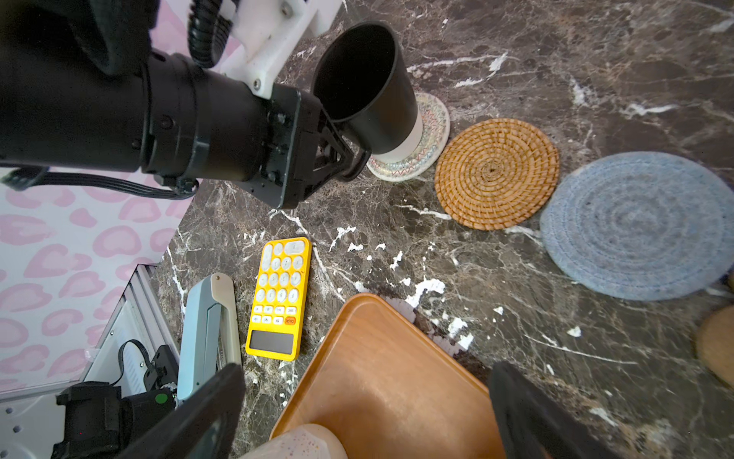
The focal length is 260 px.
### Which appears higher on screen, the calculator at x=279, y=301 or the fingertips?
the calculator at x=279, y=301

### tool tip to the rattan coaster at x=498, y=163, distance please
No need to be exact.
approx. 23 cm

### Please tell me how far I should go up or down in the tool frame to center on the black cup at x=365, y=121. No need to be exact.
up by 7 cm

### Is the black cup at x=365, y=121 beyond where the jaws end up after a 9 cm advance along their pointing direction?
yep

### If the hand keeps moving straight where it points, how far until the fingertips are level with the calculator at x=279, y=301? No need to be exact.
approx. 19 cm

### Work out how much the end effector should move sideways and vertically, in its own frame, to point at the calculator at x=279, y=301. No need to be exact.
left by 10 cm, down by 13 cm

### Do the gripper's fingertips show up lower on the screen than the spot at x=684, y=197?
yep

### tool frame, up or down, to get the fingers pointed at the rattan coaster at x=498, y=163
up

